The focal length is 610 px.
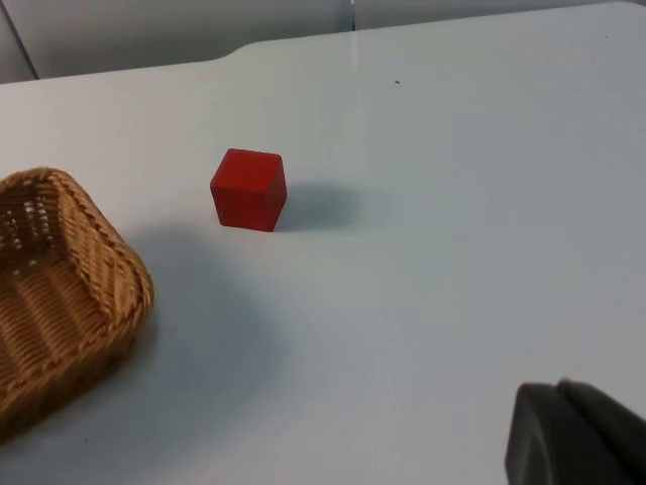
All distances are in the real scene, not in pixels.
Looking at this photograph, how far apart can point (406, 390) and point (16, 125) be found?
0.505m

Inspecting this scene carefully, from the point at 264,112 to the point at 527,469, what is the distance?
580 millimetres

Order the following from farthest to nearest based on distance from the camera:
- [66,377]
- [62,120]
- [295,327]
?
[62,120] > [295,327] > [66,377]

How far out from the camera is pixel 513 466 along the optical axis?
0.120 m

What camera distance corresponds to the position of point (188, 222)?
55.0 centimetres

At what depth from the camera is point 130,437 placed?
1.377 ft

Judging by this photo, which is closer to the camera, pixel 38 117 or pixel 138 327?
pixel 138 327

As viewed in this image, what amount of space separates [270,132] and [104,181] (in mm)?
168

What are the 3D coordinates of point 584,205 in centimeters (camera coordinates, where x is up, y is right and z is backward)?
(4.7, 22.6, -53.3)

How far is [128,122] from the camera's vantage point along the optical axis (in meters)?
0.652

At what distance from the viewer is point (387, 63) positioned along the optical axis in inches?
27.37

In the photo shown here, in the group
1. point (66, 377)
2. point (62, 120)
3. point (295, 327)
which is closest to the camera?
point (66, 377)

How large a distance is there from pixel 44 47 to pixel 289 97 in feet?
1.088

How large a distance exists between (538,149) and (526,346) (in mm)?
224

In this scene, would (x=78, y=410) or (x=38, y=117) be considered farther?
(x=38, y=117)

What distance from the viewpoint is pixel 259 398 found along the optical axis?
0.432m

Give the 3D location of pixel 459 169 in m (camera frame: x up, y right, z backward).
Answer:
(0.085, 0.128, -0.574)

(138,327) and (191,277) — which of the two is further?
(191,277)

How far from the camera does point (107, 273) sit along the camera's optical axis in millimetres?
472

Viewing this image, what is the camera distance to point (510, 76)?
2.176 feet

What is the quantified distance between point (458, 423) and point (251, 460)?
138 millimetres

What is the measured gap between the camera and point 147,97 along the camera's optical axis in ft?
2.232

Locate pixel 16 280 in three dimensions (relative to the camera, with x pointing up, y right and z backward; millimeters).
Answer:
(-17, -251, -512)
